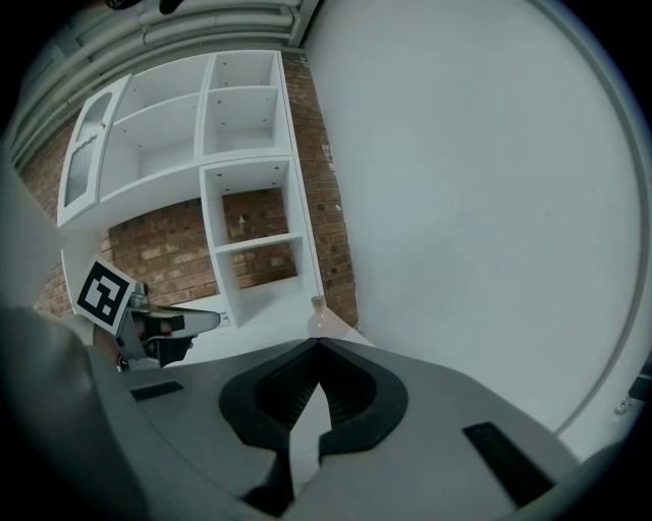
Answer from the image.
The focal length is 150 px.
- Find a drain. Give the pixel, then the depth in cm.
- not in view
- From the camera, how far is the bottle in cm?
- 31.4 centimetres
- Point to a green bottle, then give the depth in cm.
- no green bottle visible
